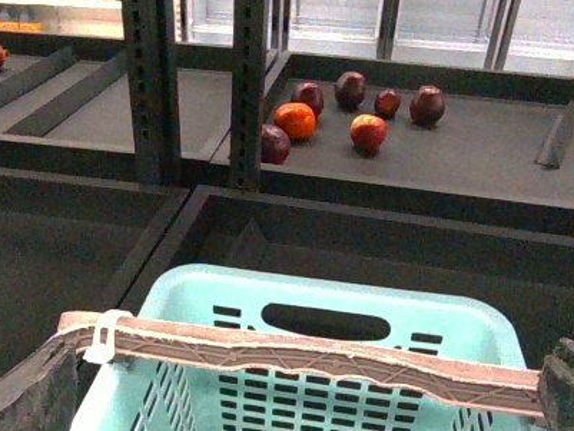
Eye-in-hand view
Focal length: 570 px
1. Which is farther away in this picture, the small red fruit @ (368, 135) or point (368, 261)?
the small red fruit @ (368, 135)
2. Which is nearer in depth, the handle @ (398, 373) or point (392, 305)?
the handle @ (398, 373)
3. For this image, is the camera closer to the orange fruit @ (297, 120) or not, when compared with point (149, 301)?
nope
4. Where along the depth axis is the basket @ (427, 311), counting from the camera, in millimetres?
approximately 465mm
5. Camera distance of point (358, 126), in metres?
approximately 1.209m
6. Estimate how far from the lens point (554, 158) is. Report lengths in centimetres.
approximately 120.1cm
